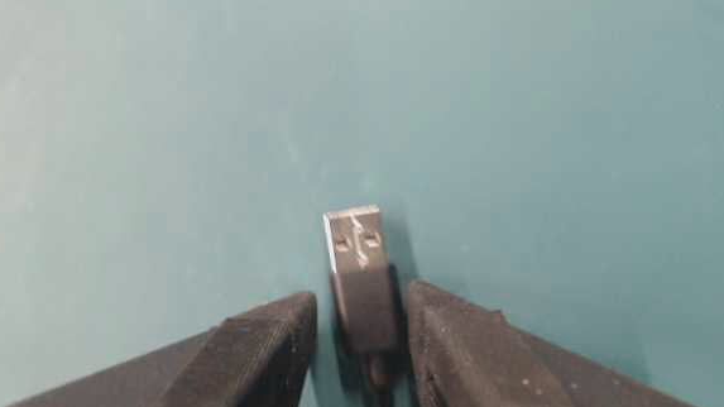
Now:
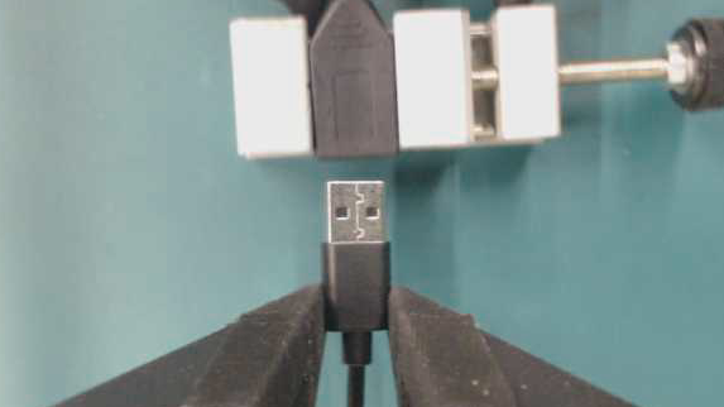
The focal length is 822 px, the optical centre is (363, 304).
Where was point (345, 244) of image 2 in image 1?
moved
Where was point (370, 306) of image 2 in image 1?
moved
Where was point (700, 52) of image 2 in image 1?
out of view
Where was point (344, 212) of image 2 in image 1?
moved
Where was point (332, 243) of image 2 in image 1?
moved
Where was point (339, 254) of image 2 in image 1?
moved
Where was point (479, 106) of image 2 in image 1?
out of view
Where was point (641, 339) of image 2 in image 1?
out of view
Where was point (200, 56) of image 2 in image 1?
out of view
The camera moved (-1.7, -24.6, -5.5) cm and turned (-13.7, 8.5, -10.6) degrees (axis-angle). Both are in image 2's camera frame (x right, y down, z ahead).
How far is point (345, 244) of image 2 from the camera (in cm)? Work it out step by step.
Match in image 1: it moved, so can't triangulate
Estimated depth: about 17.5 cm
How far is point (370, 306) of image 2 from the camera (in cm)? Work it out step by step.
Match in image 1: it moved, so can't triangulate
Estimated depth: about 17.6 cm
